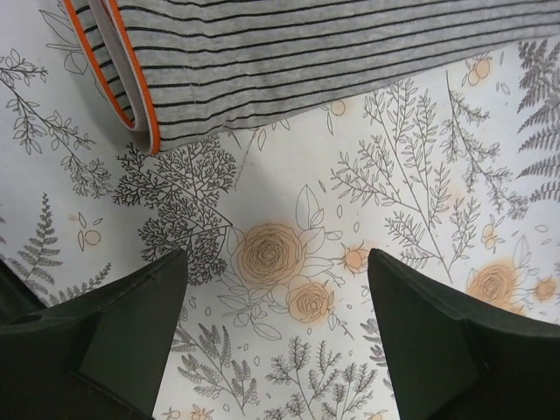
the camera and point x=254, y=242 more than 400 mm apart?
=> No.
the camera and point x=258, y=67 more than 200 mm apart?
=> No.
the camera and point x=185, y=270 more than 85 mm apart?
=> Yes.
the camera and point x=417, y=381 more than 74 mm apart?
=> Yes.
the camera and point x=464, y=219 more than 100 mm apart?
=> Yes.
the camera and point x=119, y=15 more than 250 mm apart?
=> No.
